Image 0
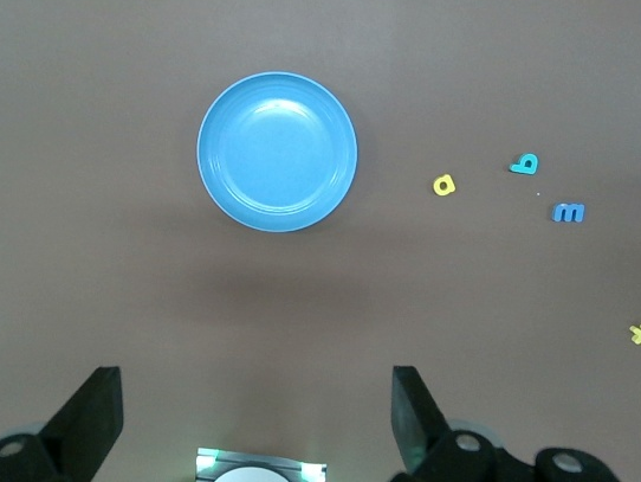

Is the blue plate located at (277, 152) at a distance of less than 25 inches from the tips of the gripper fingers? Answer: yes
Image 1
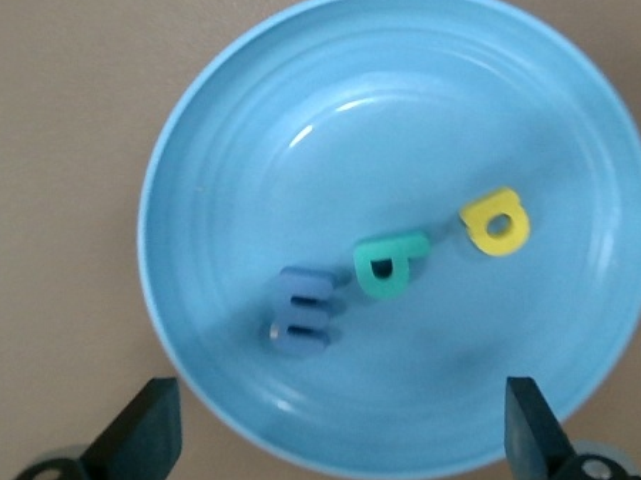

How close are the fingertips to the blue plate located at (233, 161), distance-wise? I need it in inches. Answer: 4.0 inches
